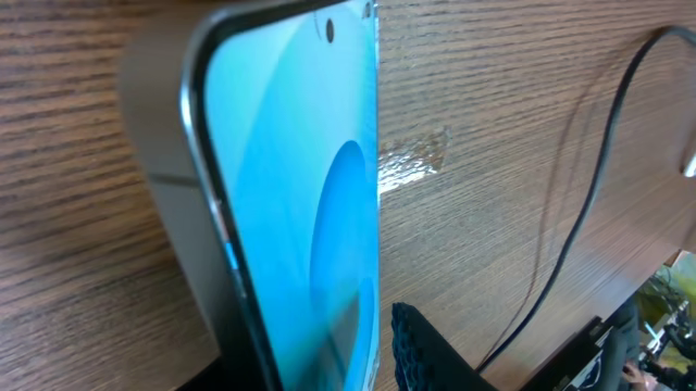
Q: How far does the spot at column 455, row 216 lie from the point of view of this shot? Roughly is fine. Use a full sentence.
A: The spot at column 455, row 216 appears at a camera distance of 6 inches.
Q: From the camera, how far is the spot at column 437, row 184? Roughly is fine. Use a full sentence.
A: The depth of the spot at column 437, row 184 is 5 inches.
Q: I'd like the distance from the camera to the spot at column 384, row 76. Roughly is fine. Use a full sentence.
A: By my estimate, the spot at column 384, row 76 is 4 inches from the camera.
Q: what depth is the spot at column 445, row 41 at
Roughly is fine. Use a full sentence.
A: Looking through the camera, the spot at column 445, row 41 is about 4 inches away.
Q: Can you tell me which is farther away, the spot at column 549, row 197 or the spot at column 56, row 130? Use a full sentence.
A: Comparing the spot at column 56, row 130 and the spot at column 549, row 197, the more distant object is the spot at column 549, row 197.
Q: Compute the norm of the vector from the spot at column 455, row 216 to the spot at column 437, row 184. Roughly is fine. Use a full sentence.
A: The segment joining the spot at column 455, row 216 and the spot at column 437, row 184 has a length of 1 inch.
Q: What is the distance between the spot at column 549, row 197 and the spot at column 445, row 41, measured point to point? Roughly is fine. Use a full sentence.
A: The distance from the spot at column 549, row 197 to the spot at column 445, row 41 is 5 inches.
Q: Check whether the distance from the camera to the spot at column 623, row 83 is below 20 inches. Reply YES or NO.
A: YES.
